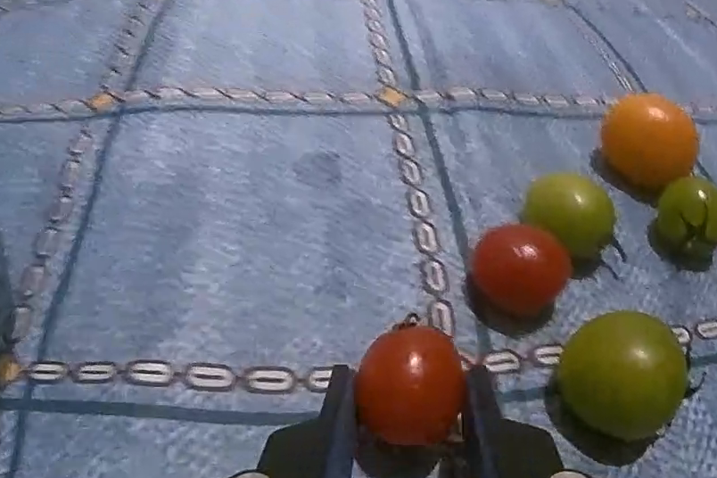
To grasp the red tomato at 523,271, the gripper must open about 0.03 meters.
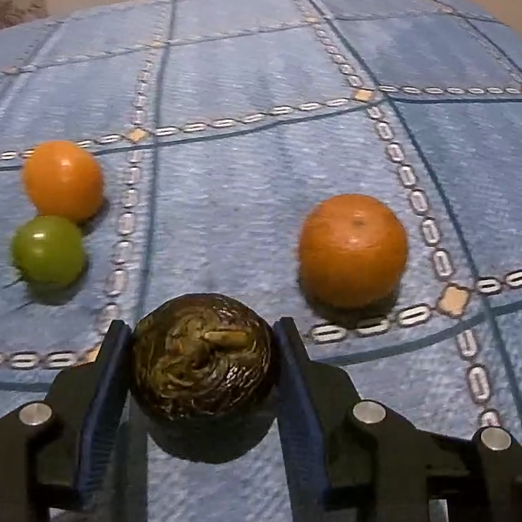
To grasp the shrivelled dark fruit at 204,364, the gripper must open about 0.04 meters.
